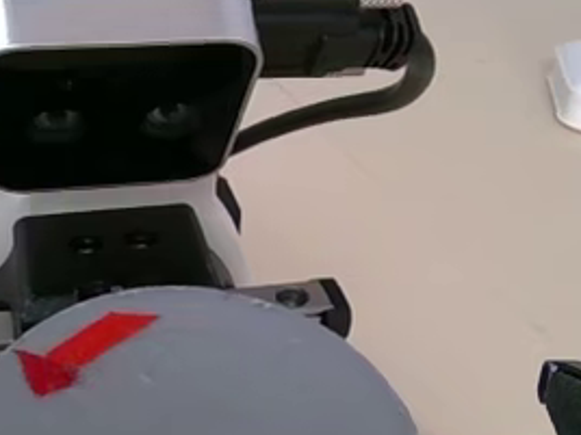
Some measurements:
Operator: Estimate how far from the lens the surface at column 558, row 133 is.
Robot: 569mm.
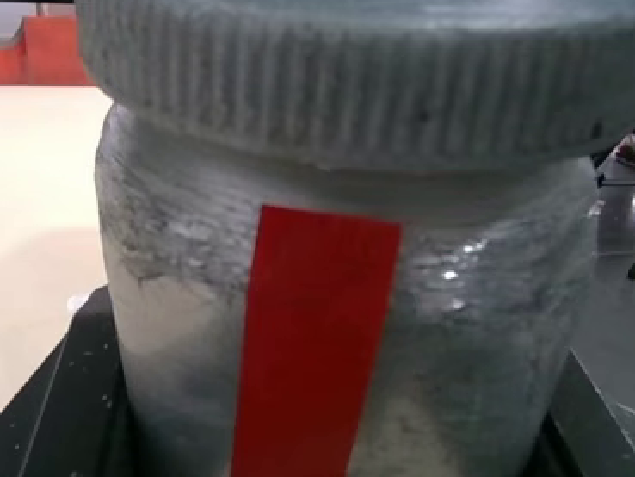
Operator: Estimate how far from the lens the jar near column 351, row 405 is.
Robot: 57mm.
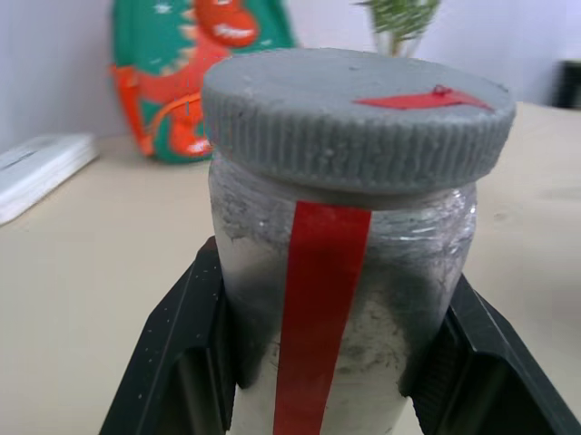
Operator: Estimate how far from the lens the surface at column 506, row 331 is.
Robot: 61mm.
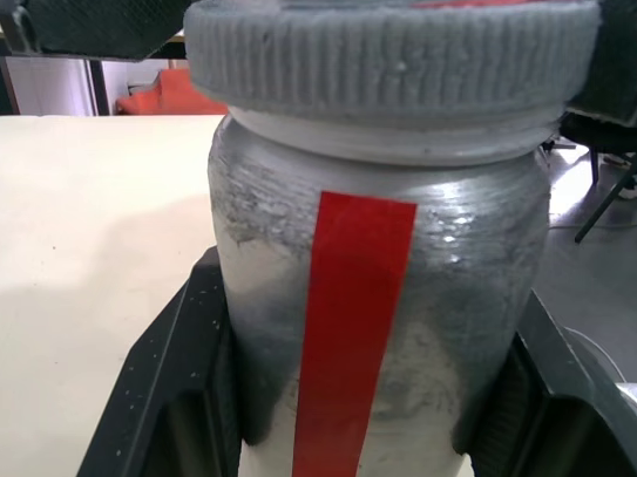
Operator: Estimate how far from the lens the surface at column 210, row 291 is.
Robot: 71mm.
